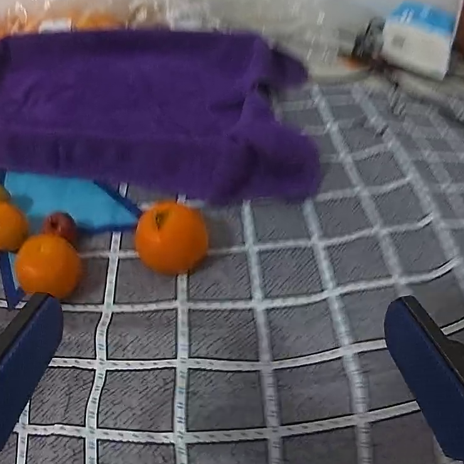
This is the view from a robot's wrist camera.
| nearest pick (the grey checked bedspread at (227, 418), the larger orange at (171, 234)) | the grey checked bedspread |
| the larger orange at (171, 234) breadth | 4.1 centimetres |
| line length the grey checked bedspread at (227, 418) to the larger orange at (171, 234) | 10.0 centimetres |
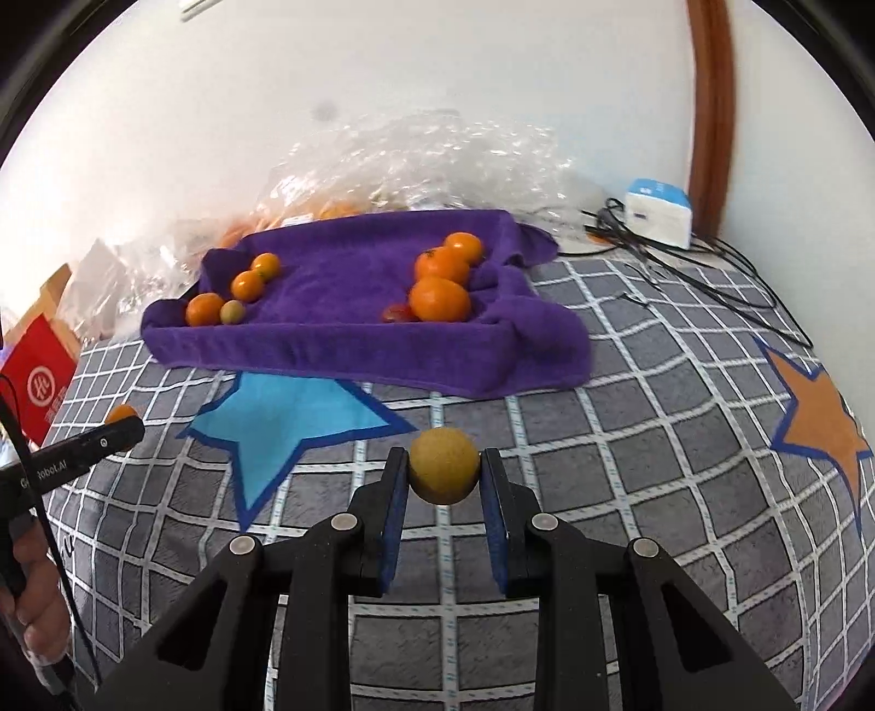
| nearest pick (the yellowish round fruit at (444, 460), the purple towel at (329, 342)) | the yellowish round fruit |
| the yellowish round fruit at (444, 460) breadth | 2.3 centimetres |
| line length the purple towel at (329, 342) to the yellowish round fruit at (444, 460) | 12.1 centimetres |
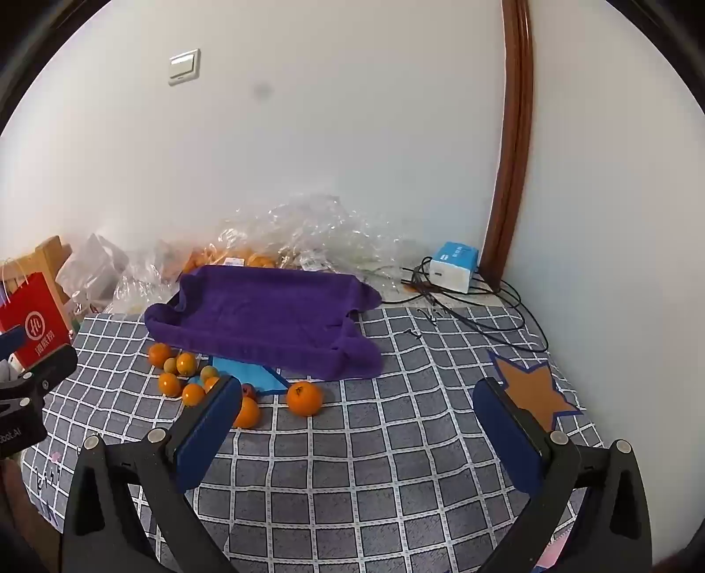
| nearest pick (the larger orange at (304, 396), the blue-white box at (451, 267)) | the larger orange |
| the blue-white box at (451, 267) breadth | 9.1 centimetres |
| line length the blue-white box at (451, 267) to the larger orange at (304, 396) | 39.0 centimetres |
